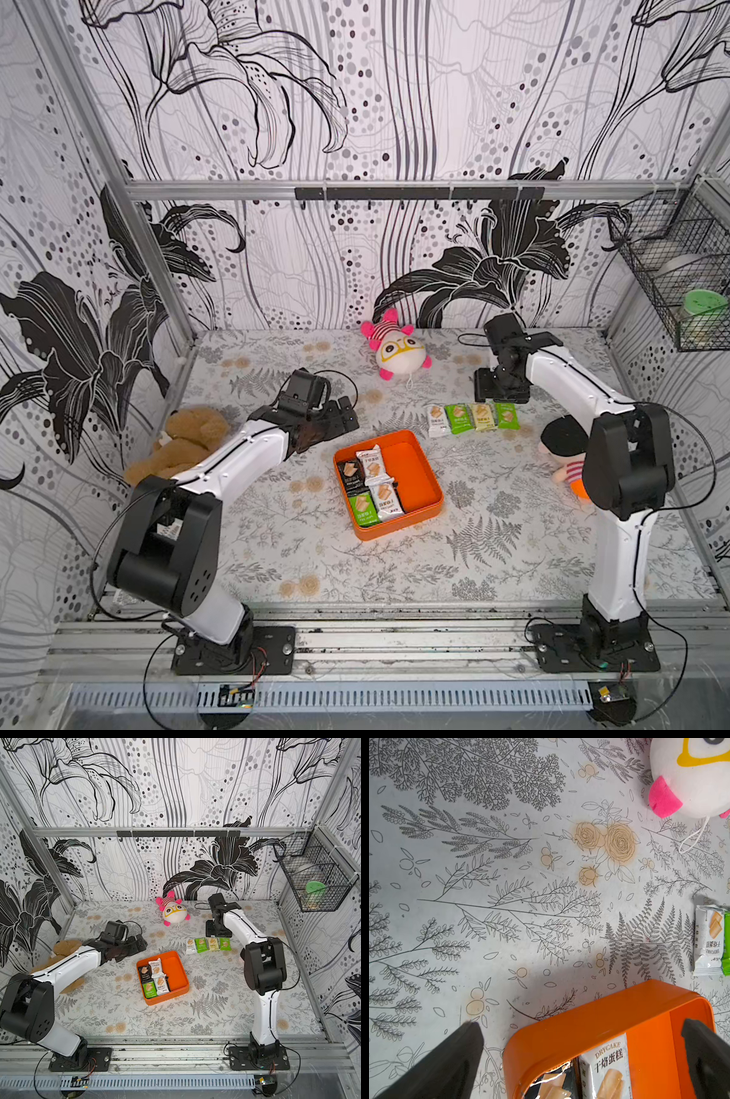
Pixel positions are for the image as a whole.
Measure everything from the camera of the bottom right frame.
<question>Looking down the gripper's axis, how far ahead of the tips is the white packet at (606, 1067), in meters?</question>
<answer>It's 0.043 m.</answer>
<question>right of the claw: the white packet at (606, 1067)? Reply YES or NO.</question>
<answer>YES.</answer>
